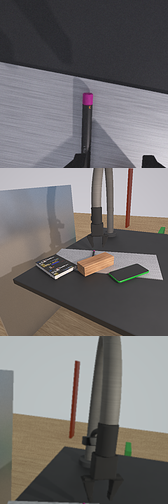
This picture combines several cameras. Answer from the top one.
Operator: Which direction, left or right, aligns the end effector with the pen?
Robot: Left
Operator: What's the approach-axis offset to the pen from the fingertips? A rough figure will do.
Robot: ~4 cm
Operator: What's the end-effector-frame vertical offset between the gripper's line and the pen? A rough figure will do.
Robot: Up by 1 cm
